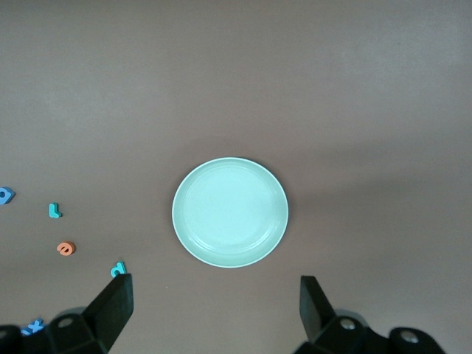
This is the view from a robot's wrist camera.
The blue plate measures 7.8 in across.
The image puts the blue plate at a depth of 19.9 in.
